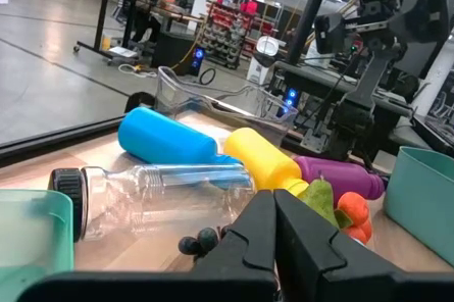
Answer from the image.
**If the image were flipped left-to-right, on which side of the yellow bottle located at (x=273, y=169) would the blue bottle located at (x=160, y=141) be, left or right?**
Right.

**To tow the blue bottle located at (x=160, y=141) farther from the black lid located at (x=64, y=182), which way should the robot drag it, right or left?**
Right.

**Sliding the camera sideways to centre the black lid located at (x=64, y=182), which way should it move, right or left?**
Left.

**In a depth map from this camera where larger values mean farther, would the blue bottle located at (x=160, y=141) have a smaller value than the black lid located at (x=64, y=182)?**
No.

